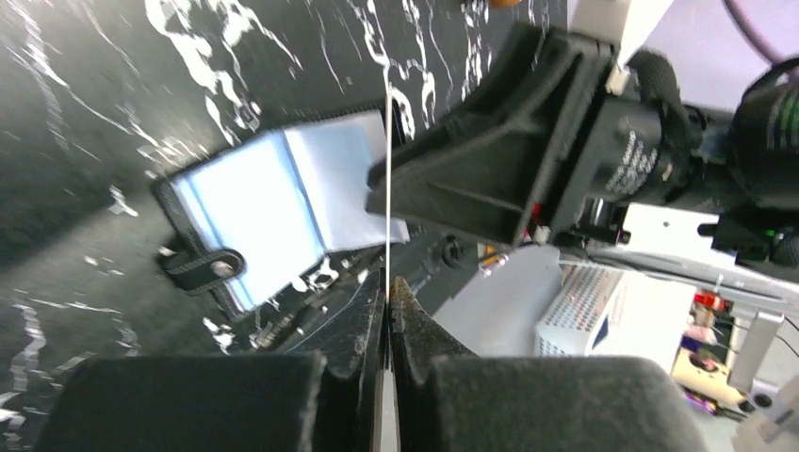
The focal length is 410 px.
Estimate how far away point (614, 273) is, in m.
0.82
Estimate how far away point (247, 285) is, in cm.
25.3
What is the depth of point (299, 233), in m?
0.28
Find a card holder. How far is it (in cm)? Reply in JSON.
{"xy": [225, 216], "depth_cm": 23.4}
